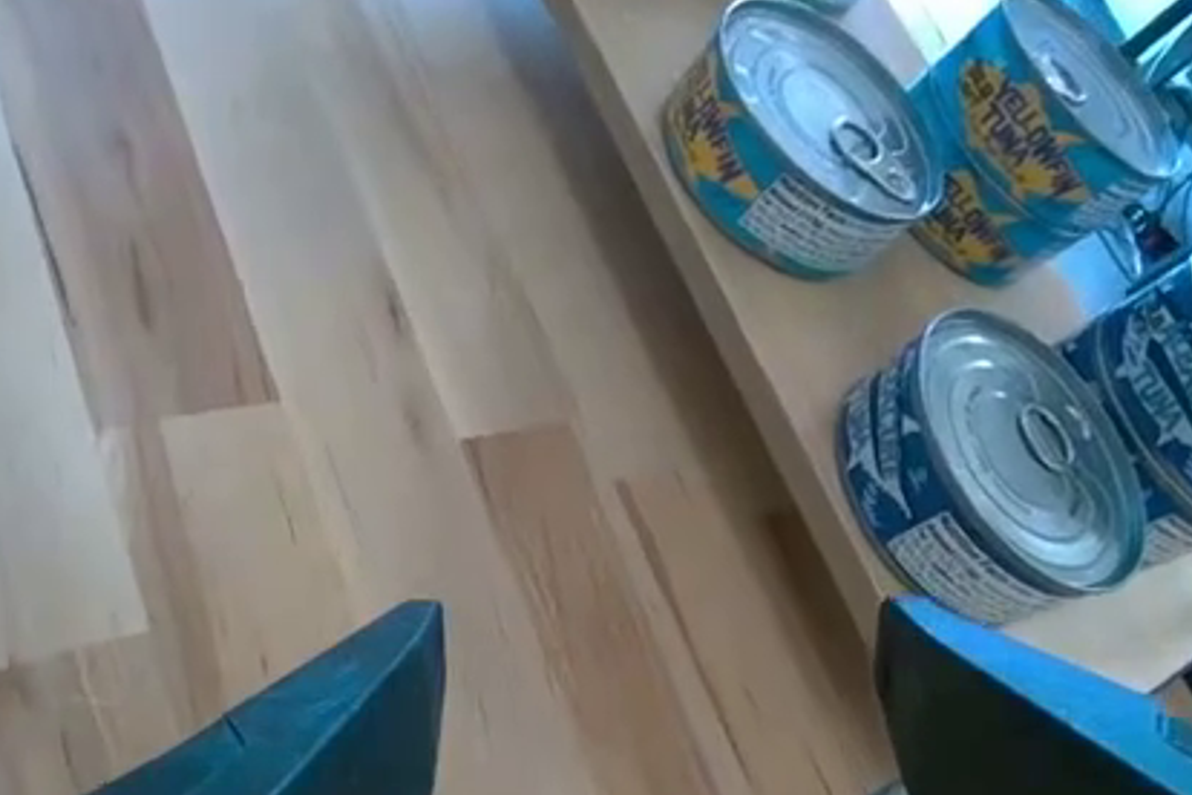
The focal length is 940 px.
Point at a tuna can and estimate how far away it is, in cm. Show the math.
Position in the image: (807, 168)
Edges: (705, 51), (890, 237)
Span in pixels = sqrt((890 - 705)^2 + (237 - 51)^2) = 262 px
Actual span ≈ 7.6 cm
Distance from the camera = focal length * actual span / span in pixels = 940 * 7.6 / 262 = 27.3 cm
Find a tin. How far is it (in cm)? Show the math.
Position in the image: (980, 231)
Edges: (919, 242), (982, 176)
Span in pixels = sqrt((982 - 919)^2 + (242 - 176)^2) = 91 px
Actual span ≈ 3.1 cm
Distance from the camera = focal length * actual span / span in pixels = 940 * 3.1 / 91 = 32.0 cm
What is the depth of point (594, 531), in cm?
26.8
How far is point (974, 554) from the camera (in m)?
0.234
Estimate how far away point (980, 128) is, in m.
0.308
